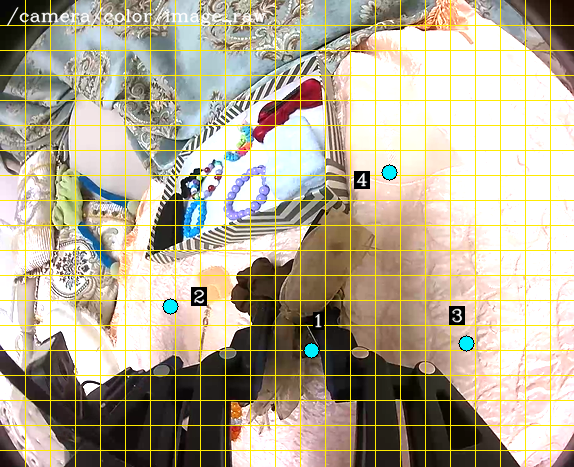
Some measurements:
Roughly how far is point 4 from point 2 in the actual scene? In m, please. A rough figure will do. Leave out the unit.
0.30
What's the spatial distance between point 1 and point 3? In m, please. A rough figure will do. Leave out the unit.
0.08
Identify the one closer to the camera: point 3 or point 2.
point 3
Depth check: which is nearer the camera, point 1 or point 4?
point 1
